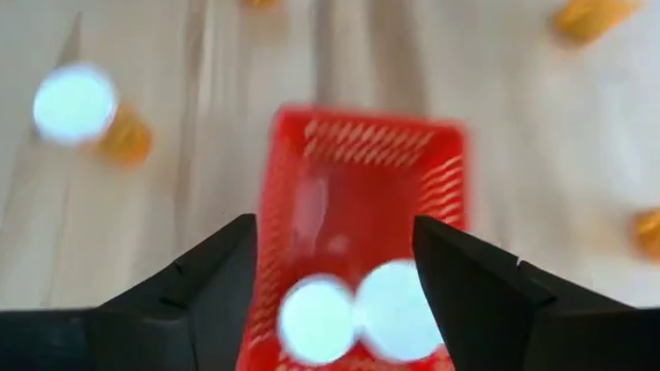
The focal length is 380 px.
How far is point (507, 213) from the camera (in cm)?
25.9
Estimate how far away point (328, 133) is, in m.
0.234
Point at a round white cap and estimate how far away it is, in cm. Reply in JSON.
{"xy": [317, 337], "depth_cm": 17.3}
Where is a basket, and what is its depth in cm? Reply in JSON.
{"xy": [365, 169], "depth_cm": 26.5}
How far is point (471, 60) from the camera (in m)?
0.293
